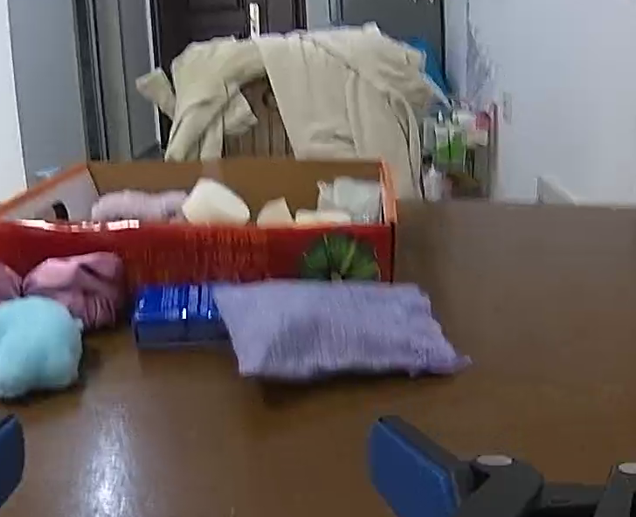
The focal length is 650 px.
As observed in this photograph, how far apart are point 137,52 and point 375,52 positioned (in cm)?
370.9

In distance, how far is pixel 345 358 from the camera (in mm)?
387

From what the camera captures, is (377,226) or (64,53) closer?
(377,226)

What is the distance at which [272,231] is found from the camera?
455 mm

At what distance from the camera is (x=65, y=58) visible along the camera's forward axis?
3.293 metres

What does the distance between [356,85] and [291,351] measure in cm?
94.5

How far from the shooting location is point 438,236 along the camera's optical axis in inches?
25.83

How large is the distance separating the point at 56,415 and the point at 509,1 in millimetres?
1856

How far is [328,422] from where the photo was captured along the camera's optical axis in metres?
0.350

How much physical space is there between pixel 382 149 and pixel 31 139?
89.91 inches

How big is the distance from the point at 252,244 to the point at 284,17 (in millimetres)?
4576

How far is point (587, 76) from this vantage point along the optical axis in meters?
1.250

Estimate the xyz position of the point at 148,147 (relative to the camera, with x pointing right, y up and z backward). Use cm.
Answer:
(-127.1, 85.5, -478.4)

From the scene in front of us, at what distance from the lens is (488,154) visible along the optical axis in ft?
7.135

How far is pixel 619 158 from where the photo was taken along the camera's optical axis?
43.79 inches

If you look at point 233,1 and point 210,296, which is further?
point 233,1

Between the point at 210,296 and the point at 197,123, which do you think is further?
the point at 197,123

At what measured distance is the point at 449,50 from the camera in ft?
9.506

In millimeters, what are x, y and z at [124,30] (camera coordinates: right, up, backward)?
(-1312, 1620, -4225)

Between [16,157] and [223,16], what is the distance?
7.869 ft

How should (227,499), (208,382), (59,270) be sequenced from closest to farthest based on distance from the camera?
(227,499)
(208,382)
(59,270)

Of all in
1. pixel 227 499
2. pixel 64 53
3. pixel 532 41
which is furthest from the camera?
pixel 64 53

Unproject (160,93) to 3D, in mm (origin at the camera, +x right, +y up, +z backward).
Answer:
(-326, 351, -1318)
